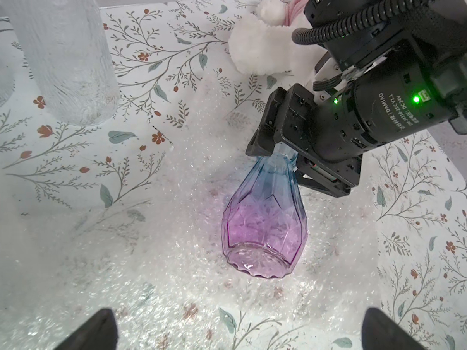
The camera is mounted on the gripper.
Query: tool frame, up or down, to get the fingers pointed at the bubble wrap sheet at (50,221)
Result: Down.
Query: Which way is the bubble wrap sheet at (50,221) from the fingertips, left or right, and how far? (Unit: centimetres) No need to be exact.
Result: 20 centimetres to the left.
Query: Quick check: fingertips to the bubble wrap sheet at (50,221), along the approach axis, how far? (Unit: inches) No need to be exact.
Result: 6 inches.
